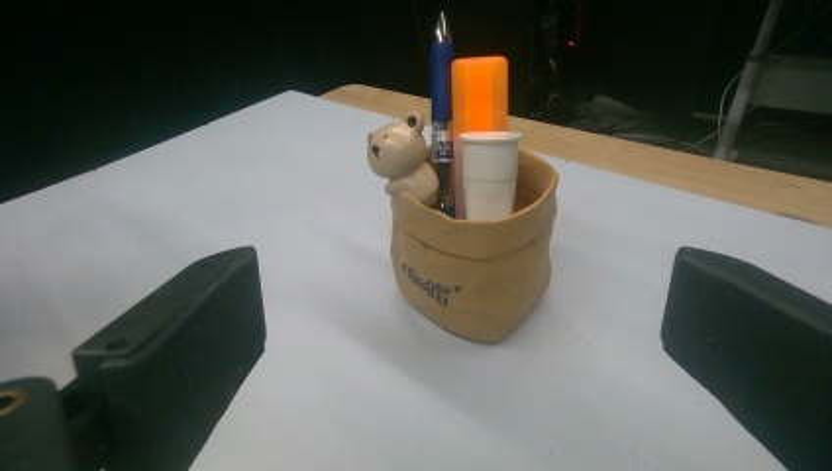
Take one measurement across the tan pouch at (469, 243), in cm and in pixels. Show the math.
True span ~ 7.4 cm
Edges: (393, 239), (547, 248)
Span in the image = sqrt((547 - 393)**2 + (248 - 239)**2) = 154 px
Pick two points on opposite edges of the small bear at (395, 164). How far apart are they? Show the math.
True span ~ 2.4 cm
Edges: (372, 171), (426, 157)
Span in the image = sqrt((426 - 372)**2 + (171 - 157)**2) = 56 px
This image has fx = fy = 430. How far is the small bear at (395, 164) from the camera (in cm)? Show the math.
Distance from the camera = focal length * true span / span in the image = 430 * 2.4 / 56 = 18.4 cm
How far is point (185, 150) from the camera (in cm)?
45.3
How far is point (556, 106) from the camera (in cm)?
179.6
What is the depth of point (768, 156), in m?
1.517
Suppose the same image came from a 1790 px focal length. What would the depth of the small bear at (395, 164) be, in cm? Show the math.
Distance from the camera = focal length * true span / span in the image = 1790 * 2.4 / 56 = 76.7 cm
